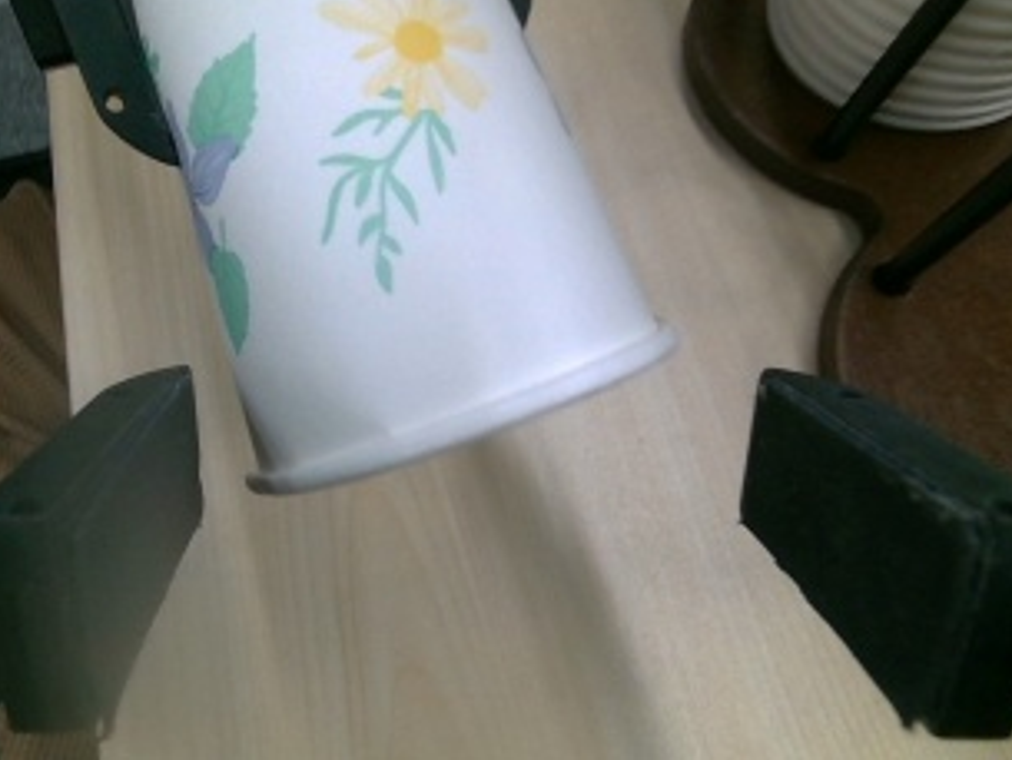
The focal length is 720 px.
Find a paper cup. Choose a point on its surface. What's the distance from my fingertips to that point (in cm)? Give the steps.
Where the fingertips would meet: at (463, 403), depth: about 11.2 cm
Paper cup: at (436, 303), depth: about 7.7 cm
Forward = object depth - fingertip depth = 7.7 - 11.2 = -3.5 cm
Right of the fingertips: about -0.6 cm
Down from the fingertips: about -1.3 cm
Distance = sqrt(forward^2 + right^2 + down^2) = sqrt((-3.5)^2 + (-0.6)^2 + (-1.3)^2) = 3.8 cm
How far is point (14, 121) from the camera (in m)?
1.031
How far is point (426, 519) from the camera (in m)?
0.168
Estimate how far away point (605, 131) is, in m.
0.200
